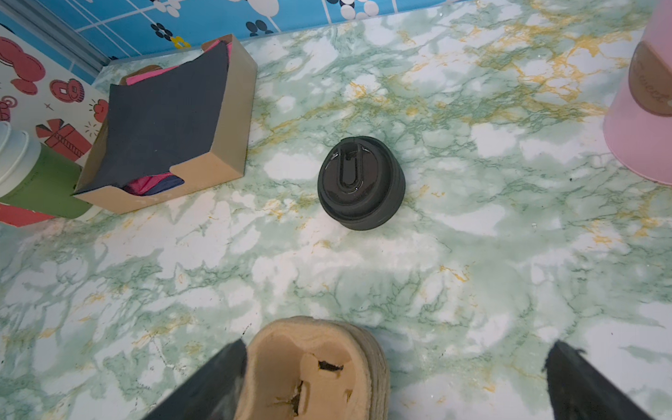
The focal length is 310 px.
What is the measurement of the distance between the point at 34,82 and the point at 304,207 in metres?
0.489

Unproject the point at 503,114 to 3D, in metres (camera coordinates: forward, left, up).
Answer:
(0.310, -0.184, 0.098)

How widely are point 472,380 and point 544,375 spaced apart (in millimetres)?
52

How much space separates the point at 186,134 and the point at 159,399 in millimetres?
269

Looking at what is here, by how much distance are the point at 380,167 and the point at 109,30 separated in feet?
2.299

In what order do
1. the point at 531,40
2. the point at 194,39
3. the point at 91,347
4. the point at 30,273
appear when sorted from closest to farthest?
the point at 531,40, the point at 91,347, the point at 30,273, the point at 194,39

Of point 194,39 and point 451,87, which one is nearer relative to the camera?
point 451,87

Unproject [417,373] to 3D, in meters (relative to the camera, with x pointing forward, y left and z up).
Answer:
(0.255, -0.069, -0.124)

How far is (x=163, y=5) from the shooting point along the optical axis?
0.595m

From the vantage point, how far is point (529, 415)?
215 mm

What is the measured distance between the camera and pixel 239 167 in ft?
1.368

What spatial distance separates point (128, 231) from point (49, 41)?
0.494 meters

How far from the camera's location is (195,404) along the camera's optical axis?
9.3 cm

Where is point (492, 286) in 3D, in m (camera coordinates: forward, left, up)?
(0.255, -0.136, -0.061)

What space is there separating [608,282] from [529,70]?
0.228 m

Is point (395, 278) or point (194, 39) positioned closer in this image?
point (395, 278)

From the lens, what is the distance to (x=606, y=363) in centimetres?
20.5

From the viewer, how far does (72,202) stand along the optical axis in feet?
1.645

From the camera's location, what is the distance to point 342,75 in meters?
0.428

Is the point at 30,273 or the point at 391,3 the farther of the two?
the point at 30,273

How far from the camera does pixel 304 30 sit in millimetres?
505

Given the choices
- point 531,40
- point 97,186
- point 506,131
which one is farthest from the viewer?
point 97,186

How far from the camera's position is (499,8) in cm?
36.9
